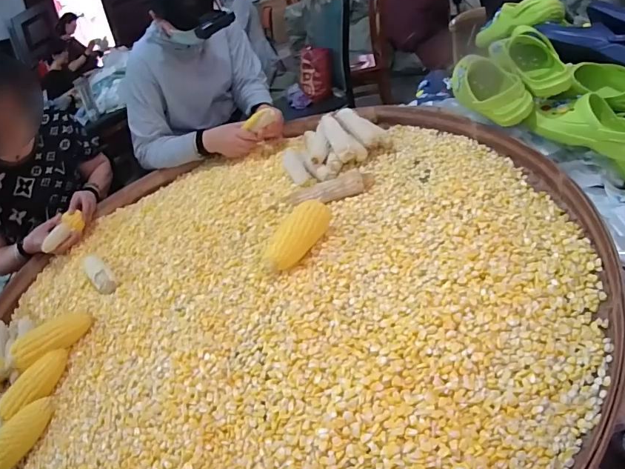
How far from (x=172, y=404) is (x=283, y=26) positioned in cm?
512.6

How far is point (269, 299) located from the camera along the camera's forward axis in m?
0.676

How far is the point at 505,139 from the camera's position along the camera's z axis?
0.797 metres

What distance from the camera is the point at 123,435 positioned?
55.3 centimetres

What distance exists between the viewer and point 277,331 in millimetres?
622

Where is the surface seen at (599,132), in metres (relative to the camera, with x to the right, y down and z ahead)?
(0.491, -0.193, 0.669)

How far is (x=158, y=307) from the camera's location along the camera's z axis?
745mm

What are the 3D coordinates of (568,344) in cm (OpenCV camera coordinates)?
(29.5, 12.6, 45.9)

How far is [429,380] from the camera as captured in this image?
48.9cm

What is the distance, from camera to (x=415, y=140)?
0.950 m

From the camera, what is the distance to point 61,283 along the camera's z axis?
3.035 feet

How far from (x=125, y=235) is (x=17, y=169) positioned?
0.500 metres

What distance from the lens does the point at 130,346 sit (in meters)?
0.696

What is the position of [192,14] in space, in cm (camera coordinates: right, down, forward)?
(-31.9, -54.7, 102.0)
